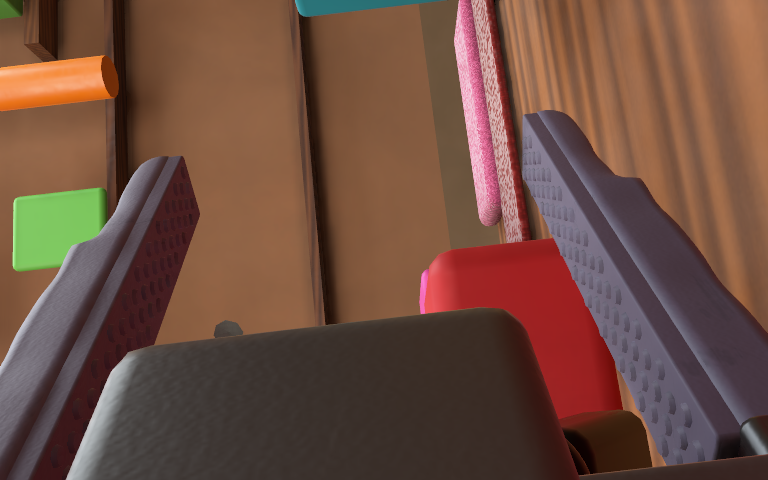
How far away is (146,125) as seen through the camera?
185.7 centimetres

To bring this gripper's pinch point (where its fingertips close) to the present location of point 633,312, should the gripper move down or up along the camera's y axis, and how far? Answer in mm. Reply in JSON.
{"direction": "down", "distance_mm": 29}

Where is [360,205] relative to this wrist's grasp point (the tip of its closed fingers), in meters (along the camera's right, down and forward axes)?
(-0.055, -0.072, 1.615)

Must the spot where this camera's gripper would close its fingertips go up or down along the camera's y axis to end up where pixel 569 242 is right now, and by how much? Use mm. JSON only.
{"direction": "down", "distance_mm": 19}

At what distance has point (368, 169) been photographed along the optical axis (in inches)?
71.01

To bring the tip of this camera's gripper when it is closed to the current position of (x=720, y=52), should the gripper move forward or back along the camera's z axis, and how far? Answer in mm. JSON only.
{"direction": "forward", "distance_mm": 110}

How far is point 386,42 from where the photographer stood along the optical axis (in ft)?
6.18

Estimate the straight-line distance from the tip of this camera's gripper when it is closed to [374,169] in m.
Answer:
1.64

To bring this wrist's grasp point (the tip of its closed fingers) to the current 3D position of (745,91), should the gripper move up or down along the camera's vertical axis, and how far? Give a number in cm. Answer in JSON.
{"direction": "up", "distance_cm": 3.9}

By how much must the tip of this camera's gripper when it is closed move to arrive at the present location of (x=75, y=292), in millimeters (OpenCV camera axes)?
(-46, 27, -52)

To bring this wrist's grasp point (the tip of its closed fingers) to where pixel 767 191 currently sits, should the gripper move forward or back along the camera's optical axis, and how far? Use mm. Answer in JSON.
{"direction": "forward", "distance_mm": 87}

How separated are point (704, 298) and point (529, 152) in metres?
0.07

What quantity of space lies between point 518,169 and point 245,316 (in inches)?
46.31

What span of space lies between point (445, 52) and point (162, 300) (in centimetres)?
299.1

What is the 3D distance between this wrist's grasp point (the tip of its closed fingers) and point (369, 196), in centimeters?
162.3

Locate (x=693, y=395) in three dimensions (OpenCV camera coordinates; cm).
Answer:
(3.8, 1.9, 8.4)

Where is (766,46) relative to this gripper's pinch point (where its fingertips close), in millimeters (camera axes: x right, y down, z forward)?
(144, -51, 77)

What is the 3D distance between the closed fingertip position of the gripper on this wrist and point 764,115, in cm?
17.1

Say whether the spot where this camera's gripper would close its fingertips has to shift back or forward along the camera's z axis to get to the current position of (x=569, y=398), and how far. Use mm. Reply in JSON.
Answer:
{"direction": "forward", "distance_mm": 55}

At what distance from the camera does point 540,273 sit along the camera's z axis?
23.2cm
